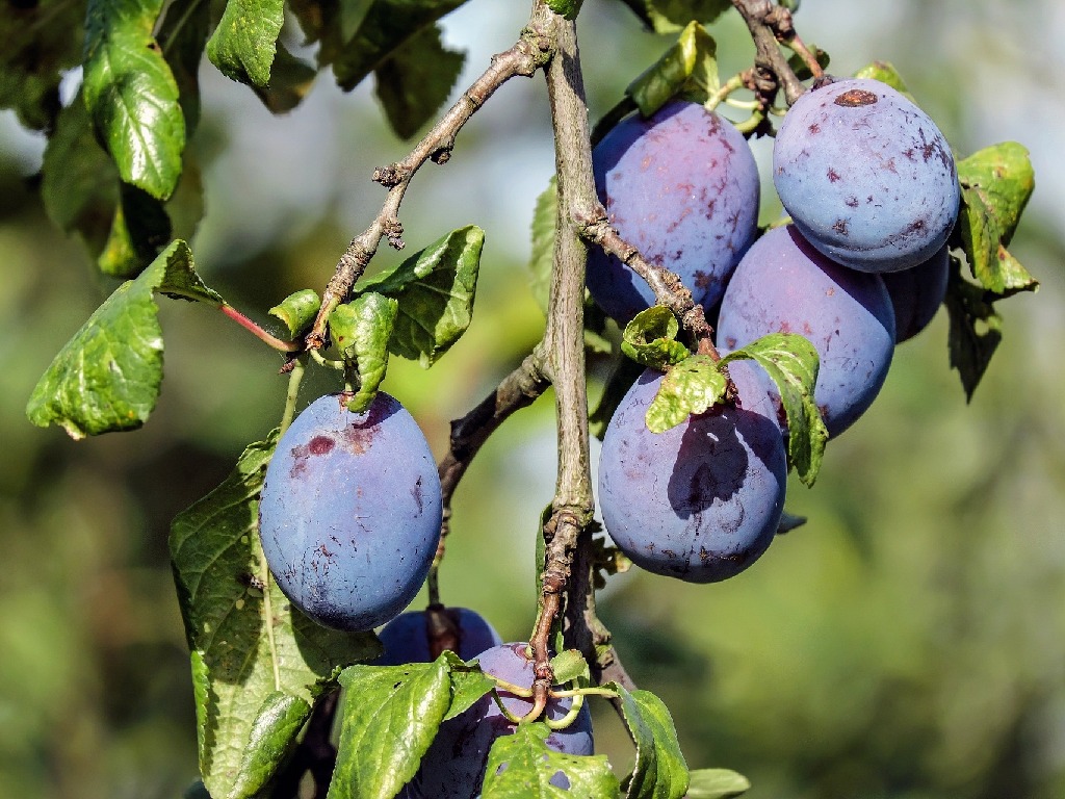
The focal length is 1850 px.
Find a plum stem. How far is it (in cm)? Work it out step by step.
Pixel: (416, 158)
Endpoints: (305, 343), (541, 10)
Span in the image = √((541 - 305)² + (343 - 10)²) = 408 px
Real span ≈ 7.8 cm
Depth = focal length · real span / span in the image = 1850 · 7.8 / 408 = 35.4 cm
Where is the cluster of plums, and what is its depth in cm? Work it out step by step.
Pixel: (758, 292)
Endpoints: (648, 569), (856, 79)
Span in the image = √((856 - 648)² + (569 - 79)²) = 532 px
Real span ≈ 11.1 cm
Depth = focal length · real span / span in the image = 1850 · 11.1 / 532 = 38.6 cm
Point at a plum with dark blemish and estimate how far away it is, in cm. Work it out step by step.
Pixel: (351, 512)
Endpoints: (344, 396), (344, 628)
Span in the image = 628 - 396 = 232 px
Real span ≈ 4.3 cm
Depth = focal length · real span / span in the image = 1850 · 4.3 / 232 = 34.3 cm
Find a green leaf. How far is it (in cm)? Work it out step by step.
Pixel: (118, 354)
Endpoints: (61, 427), (189, 254)
Span in the image = √((189 - 61)² + (427 - 254)²) = 215 px
Real span ≈ 3.8 cm
Depth = focal length · real span / span in the image = 1850 · 3.8 / 215 = 32.7 cm
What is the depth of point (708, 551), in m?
0.360
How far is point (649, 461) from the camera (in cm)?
36.0
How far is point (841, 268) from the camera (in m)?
0.397
